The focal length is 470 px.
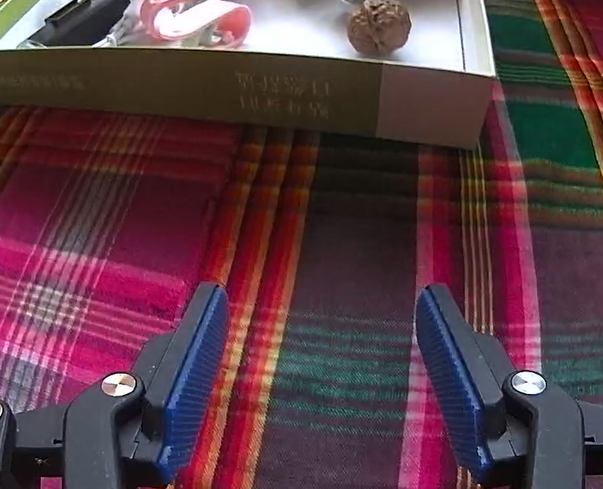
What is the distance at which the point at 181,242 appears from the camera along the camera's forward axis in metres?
0.149

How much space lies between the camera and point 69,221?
156 millimetres

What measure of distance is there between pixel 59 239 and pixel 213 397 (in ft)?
0.267

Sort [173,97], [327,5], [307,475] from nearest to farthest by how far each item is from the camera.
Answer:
[307,475] → [173,97] → [327,5]

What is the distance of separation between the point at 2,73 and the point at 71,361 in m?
0.140

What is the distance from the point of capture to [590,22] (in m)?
0.207

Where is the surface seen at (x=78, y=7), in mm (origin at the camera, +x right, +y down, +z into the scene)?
(-116, -117, 195)

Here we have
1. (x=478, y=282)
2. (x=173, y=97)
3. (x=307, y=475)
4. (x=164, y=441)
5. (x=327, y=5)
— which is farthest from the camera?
(x=327, y=5)

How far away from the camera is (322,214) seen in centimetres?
15.2

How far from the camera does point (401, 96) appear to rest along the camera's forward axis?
145 mm

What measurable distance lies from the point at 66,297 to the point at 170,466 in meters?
0.091

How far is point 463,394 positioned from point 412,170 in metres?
0.096

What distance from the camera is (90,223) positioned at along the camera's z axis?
0.155 metres

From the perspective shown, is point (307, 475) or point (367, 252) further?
point (367, 252)

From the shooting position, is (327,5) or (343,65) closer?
(343,65)

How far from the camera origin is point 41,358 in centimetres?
12.8

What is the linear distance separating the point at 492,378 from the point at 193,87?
0.138 meters

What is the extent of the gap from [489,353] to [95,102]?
0.577 feet

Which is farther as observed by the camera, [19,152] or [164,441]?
[19,152]

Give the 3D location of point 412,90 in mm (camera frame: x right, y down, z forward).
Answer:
(36, -49, 142)

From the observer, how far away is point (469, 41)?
0.179 metres

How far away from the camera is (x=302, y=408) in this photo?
11.9cm

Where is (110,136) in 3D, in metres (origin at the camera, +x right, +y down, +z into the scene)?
(-0.079, -0.043, 0.177)
